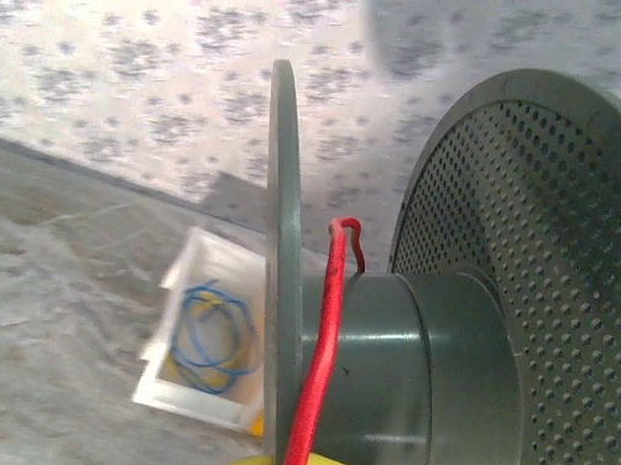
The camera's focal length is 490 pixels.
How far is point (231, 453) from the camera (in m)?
0.511
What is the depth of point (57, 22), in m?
0.423
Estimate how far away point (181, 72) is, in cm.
46.7
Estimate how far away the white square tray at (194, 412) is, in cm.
51.5
